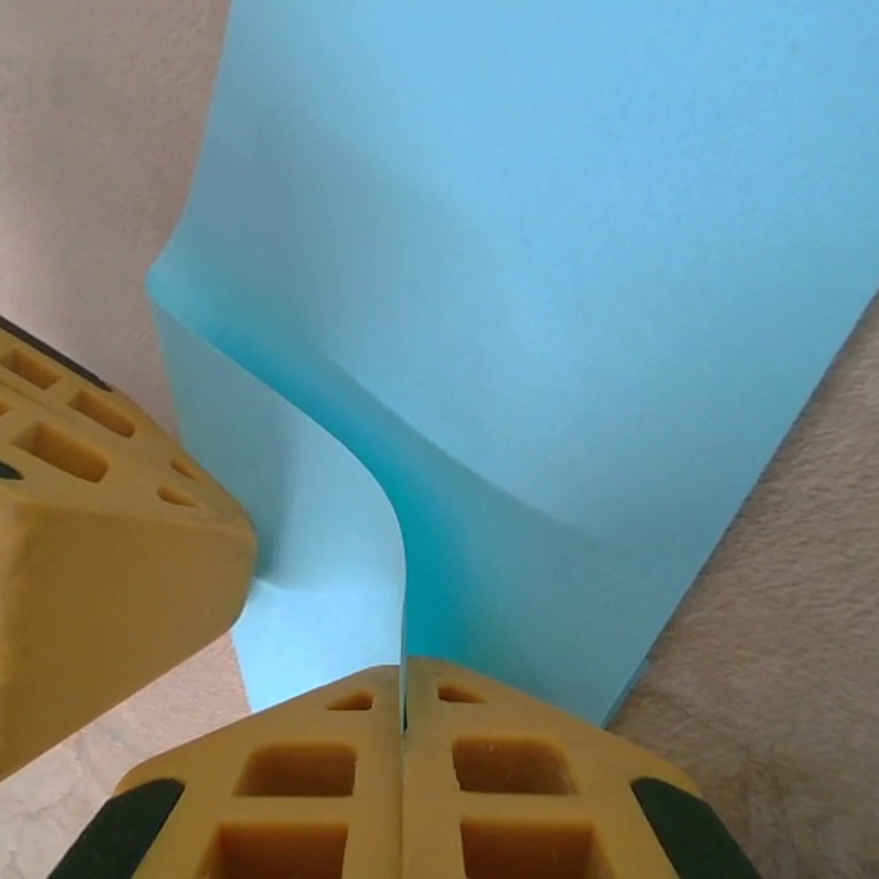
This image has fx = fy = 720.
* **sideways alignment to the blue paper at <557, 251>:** right: 1.7 cm
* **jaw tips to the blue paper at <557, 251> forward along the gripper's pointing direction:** 1.5 cm
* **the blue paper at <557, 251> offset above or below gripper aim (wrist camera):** up: 5.4 cm
